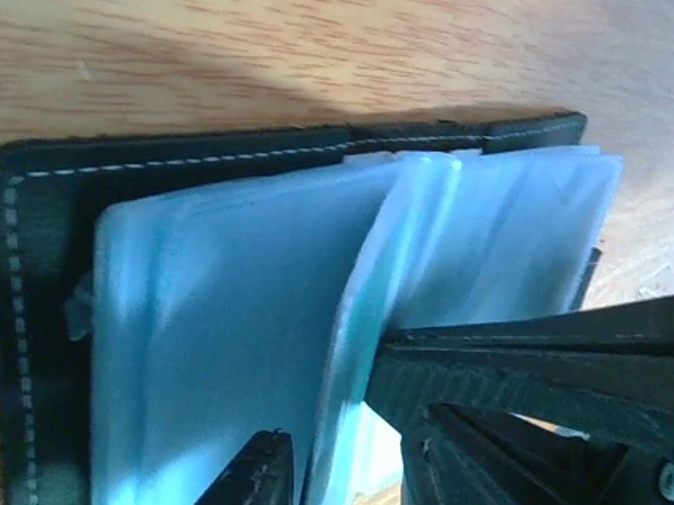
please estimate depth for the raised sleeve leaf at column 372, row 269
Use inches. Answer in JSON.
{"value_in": 4.6}
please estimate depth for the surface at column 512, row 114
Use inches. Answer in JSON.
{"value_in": 5.9}
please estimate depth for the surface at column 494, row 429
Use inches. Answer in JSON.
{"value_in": 5.7}
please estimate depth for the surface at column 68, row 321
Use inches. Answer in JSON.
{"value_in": 3.2}
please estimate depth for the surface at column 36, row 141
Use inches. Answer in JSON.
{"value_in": 2.8}
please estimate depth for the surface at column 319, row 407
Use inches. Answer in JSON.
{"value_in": 4.9}
